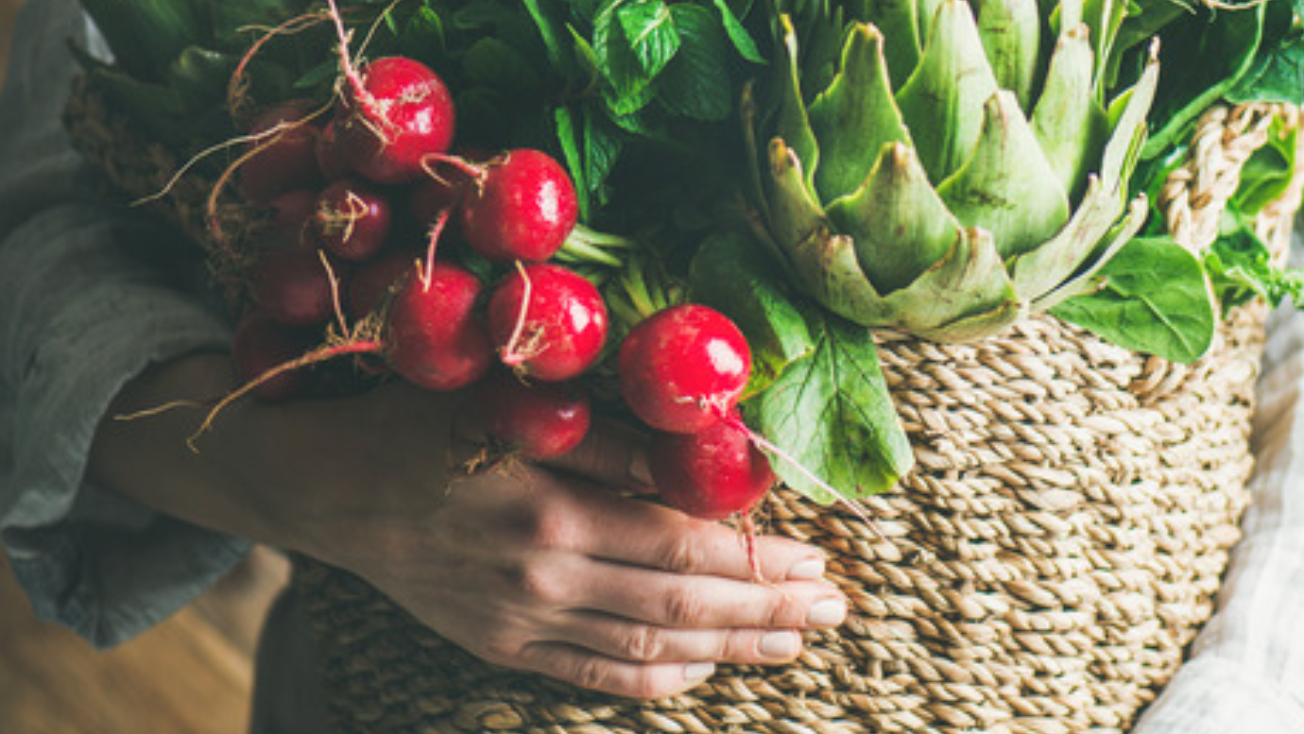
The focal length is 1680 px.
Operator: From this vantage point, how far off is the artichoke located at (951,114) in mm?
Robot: 493 mm
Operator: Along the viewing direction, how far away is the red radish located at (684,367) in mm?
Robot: 468 mm
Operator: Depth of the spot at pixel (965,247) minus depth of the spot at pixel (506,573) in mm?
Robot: -77 mm
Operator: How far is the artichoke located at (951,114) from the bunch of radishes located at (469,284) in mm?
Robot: 148 mm
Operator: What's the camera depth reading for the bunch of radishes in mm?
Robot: 483 mm
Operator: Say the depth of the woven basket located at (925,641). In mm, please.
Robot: 555 mm
